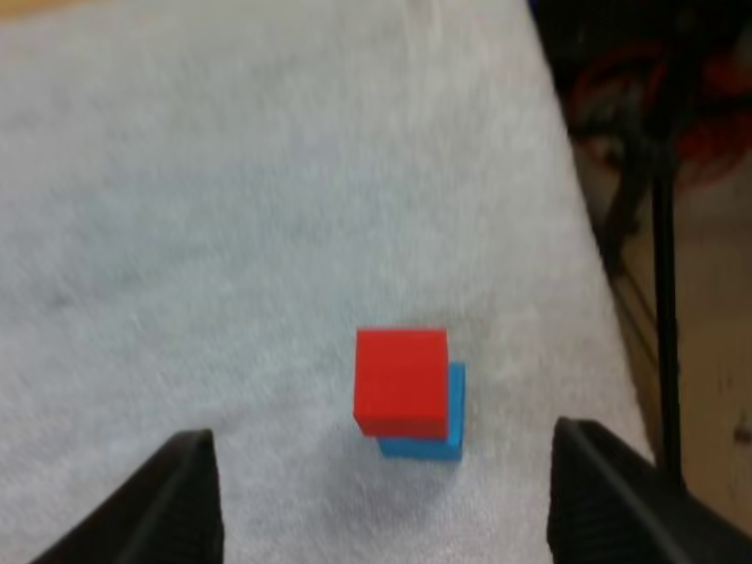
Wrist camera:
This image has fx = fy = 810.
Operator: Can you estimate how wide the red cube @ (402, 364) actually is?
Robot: around 3.8 centimetres
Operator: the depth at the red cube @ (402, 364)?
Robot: around 34.4 centimetres
